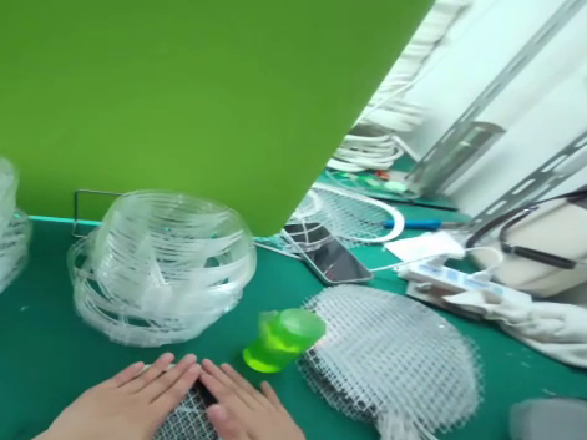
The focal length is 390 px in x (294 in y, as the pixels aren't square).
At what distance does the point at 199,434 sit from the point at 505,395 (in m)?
0.373

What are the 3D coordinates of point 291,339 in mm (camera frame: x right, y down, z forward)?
(5, 147, 380)

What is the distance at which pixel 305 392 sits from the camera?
408mm

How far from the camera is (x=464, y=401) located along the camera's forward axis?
0.454 metres

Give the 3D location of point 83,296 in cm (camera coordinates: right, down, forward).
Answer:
(-21.8, 10.0, 37.7)

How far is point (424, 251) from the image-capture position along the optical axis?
75.6 centimetres

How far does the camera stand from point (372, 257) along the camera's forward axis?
2.324 feet

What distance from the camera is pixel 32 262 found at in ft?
1.379

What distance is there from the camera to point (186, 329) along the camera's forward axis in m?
0.382

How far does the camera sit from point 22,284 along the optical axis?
1.264ft

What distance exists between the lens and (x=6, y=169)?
39.0 centimetres

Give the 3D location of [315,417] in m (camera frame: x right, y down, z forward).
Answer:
(0.032, 0.260, 0.387)

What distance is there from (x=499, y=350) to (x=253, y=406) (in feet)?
1.340

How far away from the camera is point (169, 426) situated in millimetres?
294
